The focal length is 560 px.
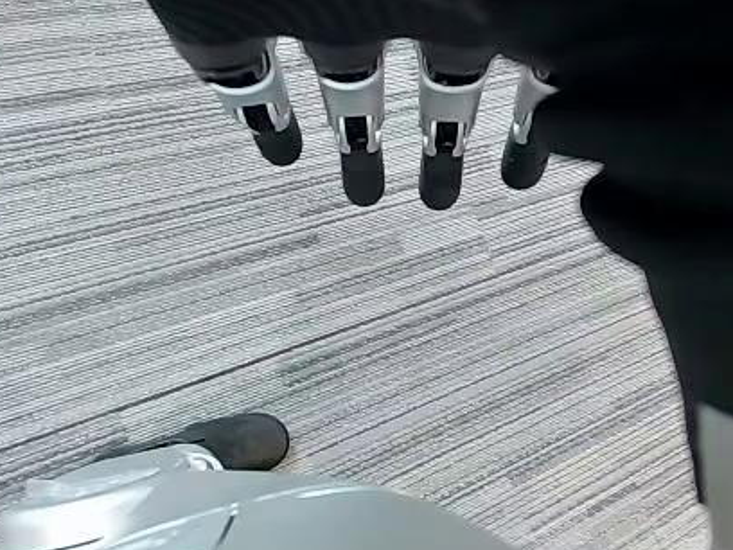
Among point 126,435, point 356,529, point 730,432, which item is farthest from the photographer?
point 126,435

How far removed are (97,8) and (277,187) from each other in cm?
22.3

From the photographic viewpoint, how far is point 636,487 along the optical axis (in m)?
0.641

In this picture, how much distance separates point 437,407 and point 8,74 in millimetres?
495

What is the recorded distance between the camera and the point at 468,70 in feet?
0.466

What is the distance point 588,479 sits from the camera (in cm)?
62.3

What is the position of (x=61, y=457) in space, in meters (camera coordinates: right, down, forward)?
(-0.248, 0.150, 0.494)

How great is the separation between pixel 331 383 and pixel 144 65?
34.6 cm

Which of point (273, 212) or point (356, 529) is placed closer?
point (356, 529)

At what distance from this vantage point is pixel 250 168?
1.825 feet

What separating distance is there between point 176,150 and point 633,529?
2.098 ft

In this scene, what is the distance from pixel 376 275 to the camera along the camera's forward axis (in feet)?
1.912

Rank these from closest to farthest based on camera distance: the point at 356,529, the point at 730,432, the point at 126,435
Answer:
the point at 730,432, the point at 356,529, the point at 126,435

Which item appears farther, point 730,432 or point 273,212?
point 273,212

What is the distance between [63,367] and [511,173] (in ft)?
1.450

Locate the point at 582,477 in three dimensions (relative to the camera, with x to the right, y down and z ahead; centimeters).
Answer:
(24.5, 22.8, 62.1)

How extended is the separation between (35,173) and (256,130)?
42.4 centimetres

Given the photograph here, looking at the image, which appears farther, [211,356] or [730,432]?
[211,356]

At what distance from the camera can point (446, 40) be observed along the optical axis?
0.096 m

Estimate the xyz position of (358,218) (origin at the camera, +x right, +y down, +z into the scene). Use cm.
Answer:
(-0.8, -5.9, 58.6)

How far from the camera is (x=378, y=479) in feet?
1.825

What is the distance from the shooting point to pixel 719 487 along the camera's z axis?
8.1 cm

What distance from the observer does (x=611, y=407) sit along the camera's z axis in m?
0.646
